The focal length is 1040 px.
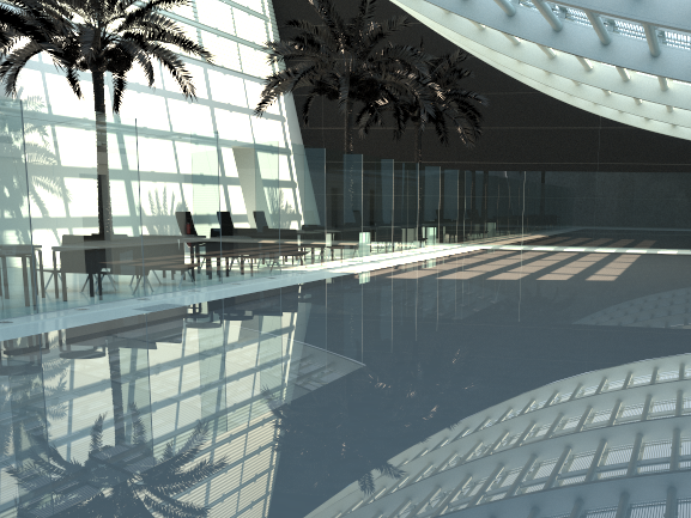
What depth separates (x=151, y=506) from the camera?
5297 millimetres

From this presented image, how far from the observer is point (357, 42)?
29504mm

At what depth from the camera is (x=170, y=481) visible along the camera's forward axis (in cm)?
580

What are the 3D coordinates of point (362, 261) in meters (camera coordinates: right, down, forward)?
(0.44, 0.08, 27.54)

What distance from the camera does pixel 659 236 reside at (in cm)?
3725

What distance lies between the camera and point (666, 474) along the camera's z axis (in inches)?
233

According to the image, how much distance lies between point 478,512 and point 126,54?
2021 centimetres

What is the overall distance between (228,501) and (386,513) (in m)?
0.85

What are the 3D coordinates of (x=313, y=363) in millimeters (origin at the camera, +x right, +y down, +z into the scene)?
(-320, 1007, 10266)

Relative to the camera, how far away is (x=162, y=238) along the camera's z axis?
17.4 m

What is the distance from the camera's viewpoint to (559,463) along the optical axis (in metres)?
6.20

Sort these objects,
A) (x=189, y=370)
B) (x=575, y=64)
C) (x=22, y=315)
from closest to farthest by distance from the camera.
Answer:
(x=189, y=370)
(x=22, y=315)
(x=575, y=64)

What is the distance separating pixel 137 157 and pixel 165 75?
16.6 metres

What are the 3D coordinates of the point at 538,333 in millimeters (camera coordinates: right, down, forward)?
(2368, 889, 12839)

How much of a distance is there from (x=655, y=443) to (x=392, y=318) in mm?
7727

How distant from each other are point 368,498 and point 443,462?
925 mm

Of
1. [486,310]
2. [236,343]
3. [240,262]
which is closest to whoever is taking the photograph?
[236,343]

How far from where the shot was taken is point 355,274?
2320 cm

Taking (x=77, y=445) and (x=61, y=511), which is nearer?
(x=61, y=511)

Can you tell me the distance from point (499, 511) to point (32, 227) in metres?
10.2

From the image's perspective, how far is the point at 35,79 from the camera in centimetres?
2623

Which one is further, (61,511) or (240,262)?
(240,262)
